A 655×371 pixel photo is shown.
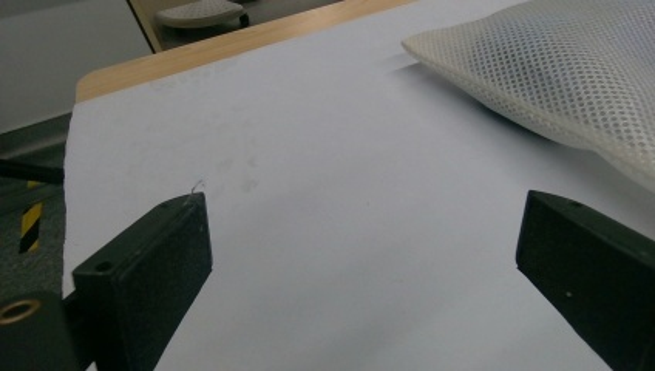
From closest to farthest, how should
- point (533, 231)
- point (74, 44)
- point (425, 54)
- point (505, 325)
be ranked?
1. point (533, 231)
2. point (505, 325)
3. point (425, 54)
4. point (74, 44)

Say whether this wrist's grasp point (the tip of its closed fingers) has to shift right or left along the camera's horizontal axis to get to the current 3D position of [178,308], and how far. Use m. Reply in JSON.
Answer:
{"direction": "left", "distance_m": 0.045}

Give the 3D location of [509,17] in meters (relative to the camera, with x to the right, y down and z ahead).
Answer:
(0.143, -0.133, 0.263)

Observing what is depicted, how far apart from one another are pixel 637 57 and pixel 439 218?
0.175 metres

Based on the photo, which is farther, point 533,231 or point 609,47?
point 609,47

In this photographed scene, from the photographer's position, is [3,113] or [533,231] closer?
[533,231]

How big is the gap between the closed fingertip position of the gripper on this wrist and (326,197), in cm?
11.4

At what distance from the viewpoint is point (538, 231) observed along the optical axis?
8.6 cm

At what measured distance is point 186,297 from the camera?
81mm

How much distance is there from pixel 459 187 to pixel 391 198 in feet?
0.152

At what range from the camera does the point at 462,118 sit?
0.268 meters

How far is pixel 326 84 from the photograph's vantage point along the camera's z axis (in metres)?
0.315

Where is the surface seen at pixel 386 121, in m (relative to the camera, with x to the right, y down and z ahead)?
(0.048, -0.052, 0.273)

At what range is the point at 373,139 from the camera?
26.0cm

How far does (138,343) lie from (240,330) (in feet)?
0.391

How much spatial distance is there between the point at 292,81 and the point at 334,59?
5.3 cm

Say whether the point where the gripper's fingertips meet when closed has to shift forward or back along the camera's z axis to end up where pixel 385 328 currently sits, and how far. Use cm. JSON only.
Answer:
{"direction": "forward", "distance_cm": 5.5}

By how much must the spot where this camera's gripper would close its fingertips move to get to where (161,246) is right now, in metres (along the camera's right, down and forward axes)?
(-0.045, 0.005, -0.043)

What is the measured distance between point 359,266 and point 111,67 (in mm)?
378

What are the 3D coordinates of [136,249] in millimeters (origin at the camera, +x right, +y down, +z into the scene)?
(-37, 12, 65)

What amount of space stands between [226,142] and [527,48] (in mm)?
237

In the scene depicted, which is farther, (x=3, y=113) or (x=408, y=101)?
(x=3, y=113)

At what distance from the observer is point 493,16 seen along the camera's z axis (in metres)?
0.273

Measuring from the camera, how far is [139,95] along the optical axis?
335 millimetres

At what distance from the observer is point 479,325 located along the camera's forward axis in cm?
16.7

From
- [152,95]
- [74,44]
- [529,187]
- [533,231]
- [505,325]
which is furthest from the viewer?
[74,44]

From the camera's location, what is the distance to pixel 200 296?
0.618 feet
